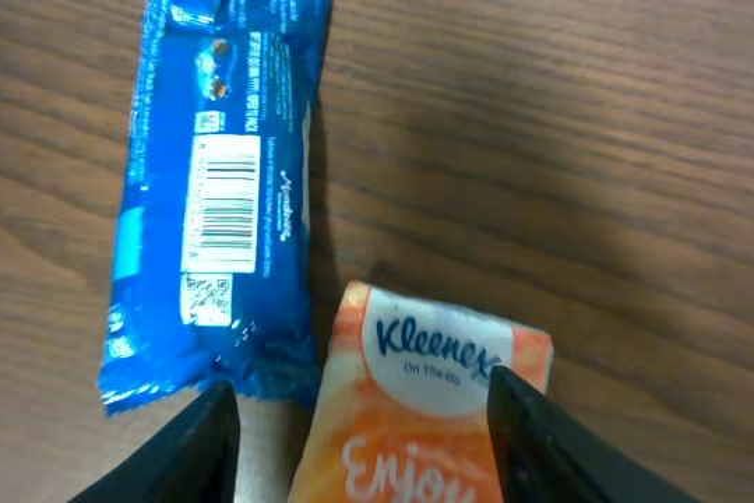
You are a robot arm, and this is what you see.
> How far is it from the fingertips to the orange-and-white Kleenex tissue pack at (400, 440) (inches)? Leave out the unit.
0.6
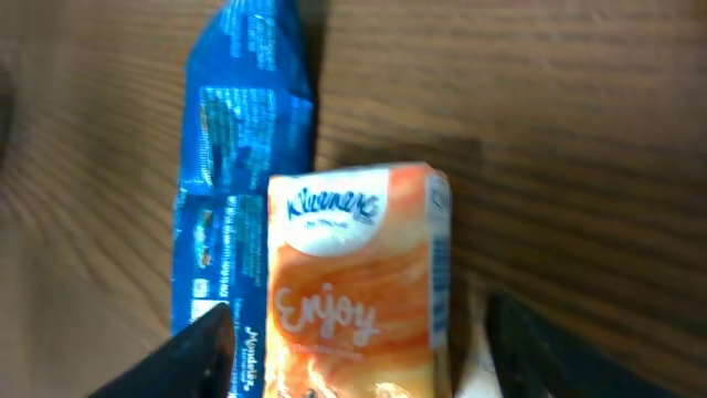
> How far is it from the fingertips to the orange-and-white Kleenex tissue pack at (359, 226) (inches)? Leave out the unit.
1.1
